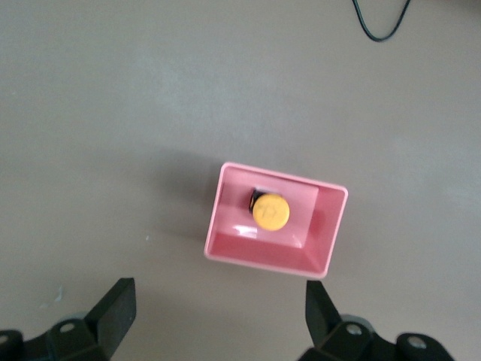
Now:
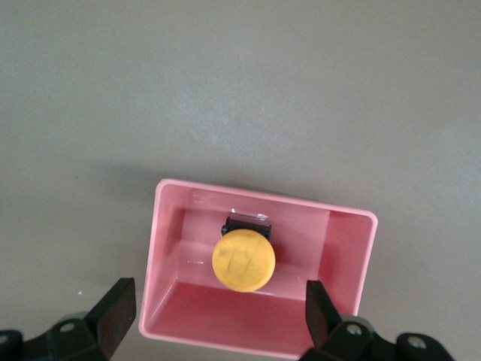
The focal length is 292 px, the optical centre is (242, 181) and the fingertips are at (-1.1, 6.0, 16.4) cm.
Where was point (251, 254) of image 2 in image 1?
[276, 208]
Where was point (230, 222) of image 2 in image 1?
[257, 192]
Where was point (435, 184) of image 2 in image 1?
[386, 174]
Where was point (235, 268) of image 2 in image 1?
[267, 216]
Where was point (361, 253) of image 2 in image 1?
[337, 214]
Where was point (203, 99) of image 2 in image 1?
[240, 111]
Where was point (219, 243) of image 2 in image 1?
[257, 201]
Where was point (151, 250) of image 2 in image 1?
[215, 204]
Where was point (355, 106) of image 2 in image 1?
[338, 121]
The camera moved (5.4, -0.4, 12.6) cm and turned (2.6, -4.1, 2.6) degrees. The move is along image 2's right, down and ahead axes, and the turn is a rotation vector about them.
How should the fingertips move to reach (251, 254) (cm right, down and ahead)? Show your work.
Match in image 1: (276, 208)
Lens distortion: small
With the camera's turn undone = (276, 208) rotated by (-2.6, 4.1, -2.6) degrees = (299, 220)
Parallax in x = 299 - 251 = 48 px
Pixels from centre = 299 - 242 = 57 px
Depth = (focal length * move right - pixels from centre * move ahead) / parallax = (292 * 5.4 - 57 * 12.6) / 48 = (1576.8 - 718.2) / 48 = 858.6 / 48 = 17.9 cm
Right of the camera = (x - centre x) * depth / focal length = (251 - 242) * 17.9 / 292 = 0.6 cm
Down from the camera = (y - centre y) * depth / focal length = (254 - 181) * 17.9 / 292 = 4.5 cm
From the fingertips = (right, down, depth) - fingertips = (0.6, 4.5, 17.9) - (-1.1, 6.0, 16.4) = (1.7, -1.5, 1.5) cm
Between the fingers? no
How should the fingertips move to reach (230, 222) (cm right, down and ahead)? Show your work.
Match in image 1: (257, 192)
Lens distortion: small
With the camera's turn undone = (257, 192) rotated by (-2.6, 4.1, -2.6) degrees = (279, 204)
Parallax in x = 279 - 230 = 49 px
Pixels from centre = 279 - 242 = 37 px
Depth = (focal length * move right - pixels from centre * move ahead) / parallax = (292 * 5.4 - 37 * 12.6) / 49 = (1576.8 - 466.2) / 49 = 1110.6 / 49 = 22.7 cm
Right of the camera = (x - centre x) * depth / focal length = (230 - 242) * 22.7 / 292 = -0.9 cm
Down from the camera = (y - centre y) * depth / focal length = (222 - 181) * 22.7 / 292 = 3.2 cm
From the fingertips = (right, down, depth) - fingertips = (-0.9, 3.2, 22.7) - (-1.1, 6.0, 16.4) = (0.2, -2.8, 6.3) cm
Between the fingers? no
